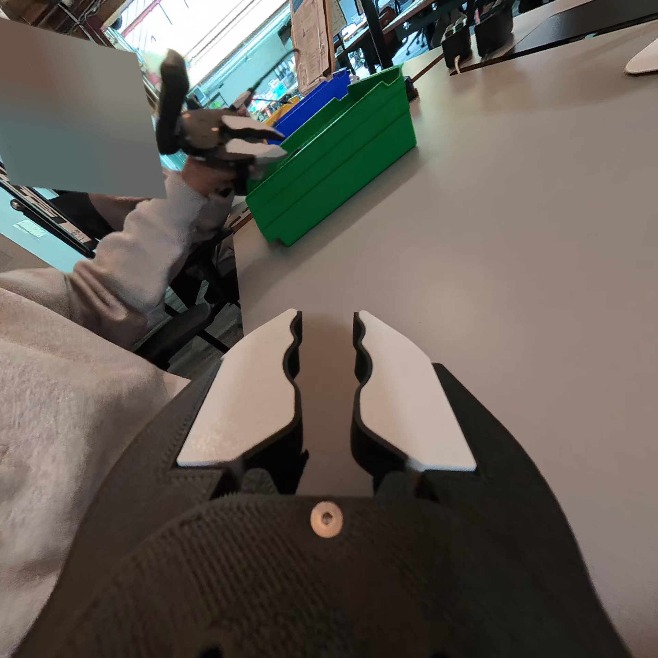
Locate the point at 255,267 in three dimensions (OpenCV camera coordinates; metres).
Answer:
(-0.134, -0.112, 0.502)

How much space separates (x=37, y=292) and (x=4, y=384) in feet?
0.58

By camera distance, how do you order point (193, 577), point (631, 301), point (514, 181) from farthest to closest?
point (514, 181)
point (631, 301)
point (193, 577)

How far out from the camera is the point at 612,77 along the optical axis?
27.6 cm

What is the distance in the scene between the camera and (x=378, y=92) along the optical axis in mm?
375

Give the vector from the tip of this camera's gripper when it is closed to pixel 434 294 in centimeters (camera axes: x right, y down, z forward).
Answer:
(8.8, -2.2, 8.5)

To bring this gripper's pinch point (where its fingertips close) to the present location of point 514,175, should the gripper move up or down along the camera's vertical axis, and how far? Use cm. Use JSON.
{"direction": "up", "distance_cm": 14.1}

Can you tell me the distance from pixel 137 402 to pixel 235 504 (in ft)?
0.98

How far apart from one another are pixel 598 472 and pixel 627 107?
0.32m

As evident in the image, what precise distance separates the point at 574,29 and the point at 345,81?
0.53 m

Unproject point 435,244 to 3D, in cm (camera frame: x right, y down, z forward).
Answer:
(10.3, -8.3, 26.9)

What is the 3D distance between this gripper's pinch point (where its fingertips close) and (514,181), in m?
0.25

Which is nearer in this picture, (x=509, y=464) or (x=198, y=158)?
(x=509, y=464)

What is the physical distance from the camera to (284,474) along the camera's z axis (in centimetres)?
20.1

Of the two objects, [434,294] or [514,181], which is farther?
[514,181]

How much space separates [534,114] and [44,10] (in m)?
6.88

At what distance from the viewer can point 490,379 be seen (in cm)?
16.5

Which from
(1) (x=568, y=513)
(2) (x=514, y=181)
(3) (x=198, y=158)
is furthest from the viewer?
(3) (x=198, y=158)

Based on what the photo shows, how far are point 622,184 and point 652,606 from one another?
243 millimetres

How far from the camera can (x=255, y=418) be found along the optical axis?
0.243ft

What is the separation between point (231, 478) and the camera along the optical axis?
0.06m

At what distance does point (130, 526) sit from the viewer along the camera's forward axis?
0.05 meters

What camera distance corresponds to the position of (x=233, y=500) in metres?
0.05

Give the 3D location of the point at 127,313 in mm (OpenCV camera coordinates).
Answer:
(-312, -24, 427)

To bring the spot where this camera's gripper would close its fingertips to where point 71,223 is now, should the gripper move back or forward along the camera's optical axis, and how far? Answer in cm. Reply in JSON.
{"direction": "forward", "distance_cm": 61.6}

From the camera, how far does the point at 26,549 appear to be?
172 millimetres

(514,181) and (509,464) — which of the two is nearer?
(509,464)
